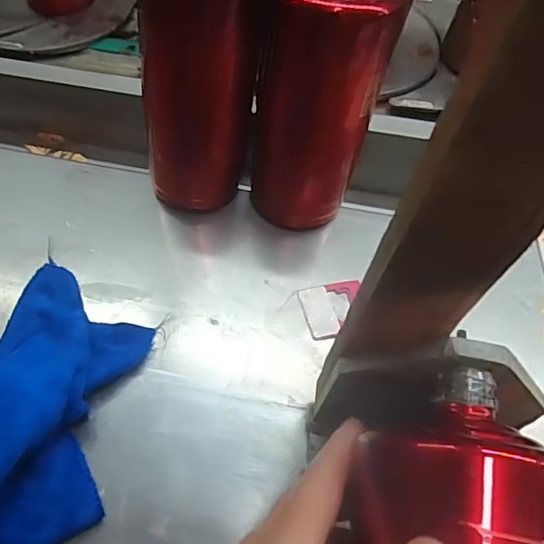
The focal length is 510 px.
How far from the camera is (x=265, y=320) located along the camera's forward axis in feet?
1.235

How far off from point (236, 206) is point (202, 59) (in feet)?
0.438

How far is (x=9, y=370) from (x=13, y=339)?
50mm

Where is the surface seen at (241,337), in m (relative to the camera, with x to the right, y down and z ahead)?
(-0.026, 0.047, 0.367)

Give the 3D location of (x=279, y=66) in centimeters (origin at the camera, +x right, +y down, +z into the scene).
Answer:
(0.1, -13.5, 34.3)

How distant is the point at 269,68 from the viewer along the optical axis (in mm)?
346

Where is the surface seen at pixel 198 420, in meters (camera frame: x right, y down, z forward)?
(-0.051, 0.097, 0.329)

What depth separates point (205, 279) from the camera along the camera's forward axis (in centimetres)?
39.3

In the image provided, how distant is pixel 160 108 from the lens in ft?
1.172

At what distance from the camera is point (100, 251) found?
399 millimetres

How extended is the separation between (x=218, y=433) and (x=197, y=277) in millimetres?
122

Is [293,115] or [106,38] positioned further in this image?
[106,38]

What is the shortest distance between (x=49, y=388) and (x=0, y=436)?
0.037m

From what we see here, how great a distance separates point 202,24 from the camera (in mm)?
323

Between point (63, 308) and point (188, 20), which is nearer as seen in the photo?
point (188, 20)

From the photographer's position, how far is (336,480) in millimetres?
217

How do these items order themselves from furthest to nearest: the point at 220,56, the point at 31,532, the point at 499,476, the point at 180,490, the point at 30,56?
the point at 30,56
the point at 220,56
the point at 180,490
the point at 31,532
the point at 499,476

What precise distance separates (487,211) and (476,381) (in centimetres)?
9.9

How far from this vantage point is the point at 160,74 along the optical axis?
0.341 m

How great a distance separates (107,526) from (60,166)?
0.295 m

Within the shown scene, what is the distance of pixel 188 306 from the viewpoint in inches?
14.71

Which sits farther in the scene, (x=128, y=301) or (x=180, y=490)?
(x=128, y=301)

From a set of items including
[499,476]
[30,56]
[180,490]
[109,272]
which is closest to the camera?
[499,476]
